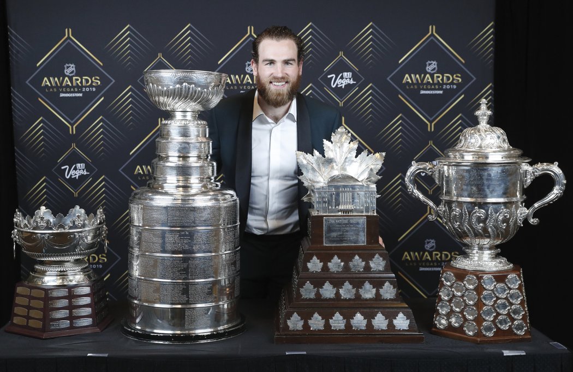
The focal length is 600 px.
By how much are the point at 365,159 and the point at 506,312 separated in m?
0.77

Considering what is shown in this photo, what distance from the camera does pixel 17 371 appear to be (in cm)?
204

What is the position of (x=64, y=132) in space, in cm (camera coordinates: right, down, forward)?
(-152, -36, 411)

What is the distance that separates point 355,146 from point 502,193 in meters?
0.58

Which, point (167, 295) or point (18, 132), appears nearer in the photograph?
point (167, 295)

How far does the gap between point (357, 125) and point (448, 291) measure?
2019 millimetres

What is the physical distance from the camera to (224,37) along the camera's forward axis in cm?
404

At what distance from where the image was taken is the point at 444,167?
7.60 feet

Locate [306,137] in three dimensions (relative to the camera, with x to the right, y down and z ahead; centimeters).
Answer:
(11, -25, 309)

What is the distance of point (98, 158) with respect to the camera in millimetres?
4129

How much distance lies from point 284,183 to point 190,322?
1.12 m

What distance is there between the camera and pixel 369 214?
2.25 metres

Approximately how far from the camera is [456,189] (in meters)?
2.28

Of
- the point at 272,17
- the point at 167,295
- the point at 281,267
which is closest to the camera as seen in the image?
the point at 167,295

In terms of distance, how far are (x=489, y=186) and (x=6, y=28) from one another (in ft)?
10.9

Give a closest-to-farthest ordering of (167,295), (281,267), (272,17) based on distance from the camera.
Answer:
(167,295), (281,267), (272,17)

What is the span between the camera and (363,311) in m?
2.21

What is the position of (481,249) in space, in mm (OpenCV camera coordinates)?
(756, 245, 2328)

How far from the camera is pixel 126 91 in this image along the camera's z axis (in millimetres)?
4078

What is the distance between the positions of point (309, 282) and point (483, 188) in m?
0.74

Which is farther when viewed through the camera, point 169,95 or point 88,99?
point 88,99

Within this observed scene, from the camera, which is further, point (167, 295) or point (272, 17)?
point (272, 17)

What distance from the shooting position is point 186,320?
2.21 meters
